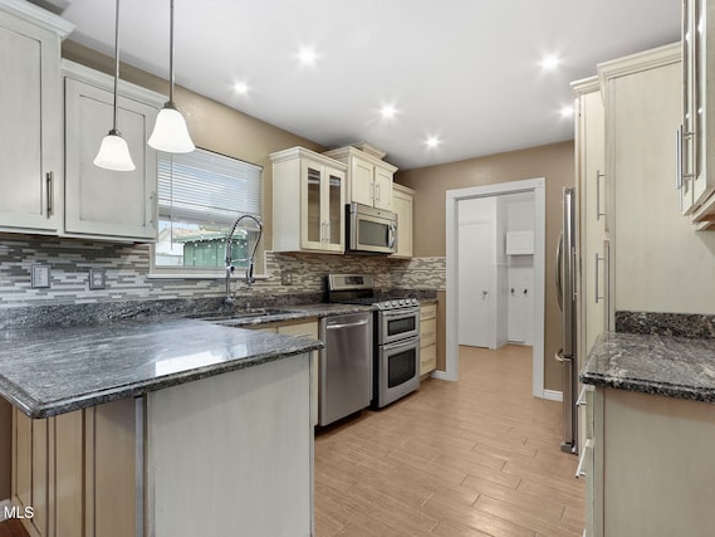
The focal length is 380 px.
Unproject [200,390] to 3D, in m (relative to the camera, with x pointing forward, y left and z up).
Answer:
(1.03, 0.44, -0.34)

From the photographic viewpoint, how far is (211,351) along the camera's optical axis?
3.94ft

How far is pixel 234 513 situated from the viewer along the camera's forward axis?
111 cm

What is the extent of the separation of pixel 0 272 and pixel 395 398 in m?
2.85

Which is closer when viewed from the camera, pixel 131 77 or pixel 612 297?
pixel 612 297

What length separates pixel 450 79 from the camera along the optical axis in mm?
2523

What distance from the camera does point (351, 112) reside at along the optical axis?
9.85ft

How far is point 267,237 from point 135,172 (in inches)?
50.2

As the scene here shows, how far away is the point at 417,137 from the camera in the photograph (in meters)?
3.55

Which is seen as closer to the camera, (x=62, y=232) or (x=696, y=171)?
(x=696, y=171)

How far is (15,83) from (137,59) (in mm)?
862

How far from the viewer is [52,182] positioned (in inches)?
66.5

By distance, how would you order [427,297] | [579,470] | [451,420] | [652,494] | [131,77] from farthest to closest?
[427,297]
[451,420]
[131,77]
[579,470]
[652,494]

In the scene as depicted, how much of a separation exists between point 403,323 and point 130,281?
7.50 feet

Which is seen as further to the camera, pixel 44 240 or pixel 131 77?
pixel 131 77

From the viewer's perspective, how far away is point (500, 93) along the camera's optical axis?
8.88 feet

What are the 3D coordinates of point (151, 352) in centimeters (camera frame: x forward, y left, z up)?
(119, 66, -27)

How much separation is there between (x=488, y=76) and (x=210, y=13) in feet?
5.57

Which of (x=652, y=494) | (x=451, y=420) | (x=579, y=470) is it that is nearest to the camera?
(x=652, y=494)

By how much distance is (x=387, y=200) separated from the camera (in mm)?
3980

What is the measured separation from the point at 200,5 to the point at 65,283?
1.58 m

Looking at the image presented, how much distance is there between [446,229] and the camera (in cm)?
427

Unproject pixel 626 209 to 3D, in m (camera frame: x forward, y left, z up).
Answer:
(1.74, -1.22, 0.27)
